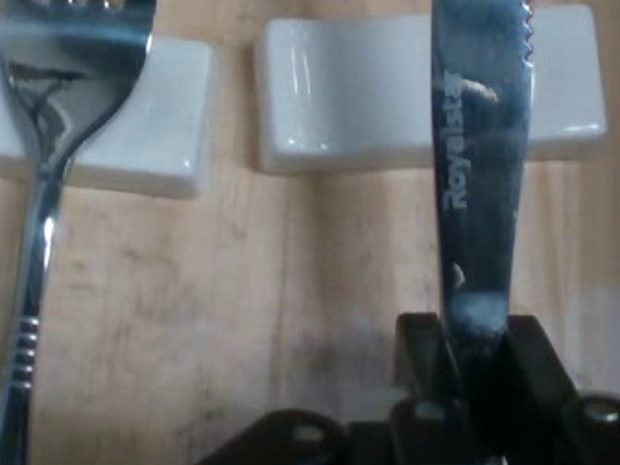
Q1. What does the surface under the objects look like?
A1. It is light brown wood with a visible grain.

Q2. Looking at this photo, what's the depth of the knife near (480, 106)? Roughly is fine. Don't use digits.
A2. One hundred sixty-four millimetres

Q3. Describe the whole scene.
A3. A shiny metal fork and a knife are seen from above a light wooden surface, along with two glossy white rests. The fork is on the left, and the knife is on the right between the black jaws of a gripper. The picture is slightly blurry.

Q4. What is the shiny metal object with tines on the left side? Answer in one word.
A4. Fork

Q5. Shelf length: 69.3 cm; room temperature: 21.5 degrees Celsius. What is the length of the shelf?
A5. 69.3 cm

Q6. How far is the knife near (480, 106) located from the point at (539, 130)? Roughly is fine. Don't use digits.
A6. Eighty-four millimetres

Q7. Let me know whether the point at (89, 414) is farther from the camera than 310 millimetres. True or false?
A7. False

